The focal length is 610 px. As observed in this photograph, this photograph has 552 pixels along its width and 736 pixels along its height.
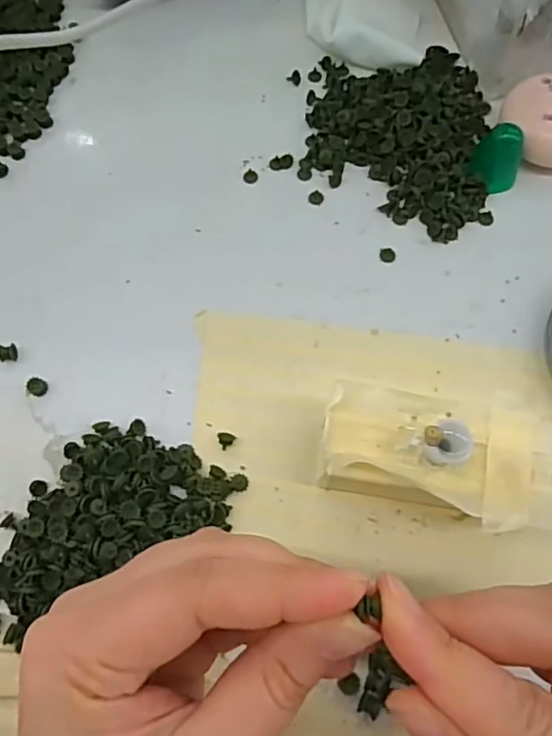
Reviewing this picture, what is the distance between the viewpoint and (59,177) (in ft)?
0.973

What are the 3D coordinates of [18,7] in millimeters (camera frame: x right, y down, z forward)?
(-144, -202, 325)

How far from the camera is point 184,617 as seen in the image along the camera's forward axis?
0.492ft

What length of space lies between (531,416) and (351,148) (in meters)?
0.153

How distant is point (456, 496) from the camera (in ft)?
0.703

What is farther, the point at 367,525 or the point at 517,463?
the point at 367,525

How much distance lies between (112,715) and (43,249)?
209 mm

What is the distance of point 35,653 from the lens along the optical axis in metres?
0.153

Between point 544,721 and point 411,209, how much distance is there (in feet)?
0.690

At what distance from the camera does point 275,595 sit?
152 millimetres

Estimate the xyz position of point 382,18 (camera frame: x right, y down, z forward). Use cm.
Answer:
(5.6, -18.3, 31.2)

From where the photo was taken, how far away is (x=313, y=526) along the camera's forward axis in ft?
0.791

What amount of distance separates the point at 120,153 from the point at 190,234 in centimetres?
6.1

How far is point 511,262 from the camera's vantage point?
0.913 feet

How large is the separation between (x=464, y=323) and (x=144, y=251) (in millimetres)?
150

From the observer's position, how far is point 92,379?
0.264m

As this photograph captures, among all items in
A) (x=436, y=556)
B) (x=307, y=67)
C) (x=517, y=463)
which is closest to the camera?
(x=517, y=463)

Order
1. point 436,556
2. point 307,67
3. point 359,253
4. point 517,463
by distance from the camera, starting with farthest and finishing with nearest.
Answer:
point 307,67, point 359,253, point 436,556, point 517,463

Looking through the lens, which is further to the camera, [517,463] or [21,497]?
[21,497]

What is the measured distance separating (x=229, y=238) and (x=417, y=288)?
0.090 m

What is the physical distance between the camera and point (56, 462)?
0.825 feet

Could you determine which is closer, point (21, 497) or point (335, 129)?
point (21, 497)

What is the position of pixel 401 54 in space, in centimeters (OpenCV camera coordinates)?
(6.3, -15.8, 30.2)
